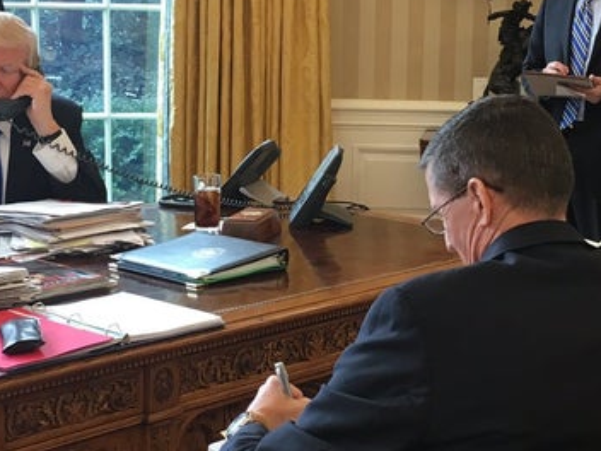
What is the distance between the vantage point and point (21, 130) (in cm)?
302

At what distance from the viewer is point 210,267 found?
2.44 m

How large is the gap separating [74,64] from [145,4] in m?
0.39

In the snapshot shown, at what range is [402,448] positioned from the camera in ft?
4.71

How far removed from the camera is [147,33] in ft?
17.7

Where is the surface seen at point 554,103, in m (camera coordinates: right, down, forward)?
(0.85, -0.41, 4.21)

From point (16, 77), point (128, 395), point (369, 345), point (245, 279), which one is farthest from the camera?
point (16, 77)

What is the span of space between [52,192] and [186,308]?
0.96m

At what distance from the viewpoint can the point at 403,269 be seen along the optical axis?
2.64 m

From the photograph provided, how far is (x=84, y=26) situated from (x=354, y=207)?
7.72 ft

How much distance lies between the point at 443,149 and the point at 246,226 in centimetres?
122

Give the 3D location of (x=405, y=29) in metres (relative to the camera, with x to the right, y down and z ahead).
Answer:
(0.46, -0.85, 5.56)

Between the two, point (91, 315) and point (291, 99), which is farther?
point (291, 99)

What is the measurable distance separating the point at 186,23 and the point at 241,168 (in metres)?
2.04

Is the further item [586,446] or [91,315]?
[91,315]

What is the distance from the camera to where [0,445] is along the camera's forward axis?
1.89 meters

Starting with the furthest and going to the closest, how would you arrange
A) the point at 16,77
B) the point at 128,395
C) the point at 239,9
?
the point at 239,9 > the point at 16,77 > the point at 128,395

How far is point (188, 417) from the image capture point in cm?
217

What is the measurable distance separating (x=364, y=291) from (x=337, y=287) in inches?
2.1

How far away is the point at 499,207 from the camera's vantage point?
1.59m

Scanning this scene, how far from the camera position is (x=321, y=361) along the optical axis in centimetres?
240

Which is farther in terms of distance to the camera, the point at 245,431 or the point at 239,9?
the point at 239,9

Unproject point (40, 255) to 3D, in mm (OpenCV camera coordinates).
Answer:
(-523, 61, 2611)
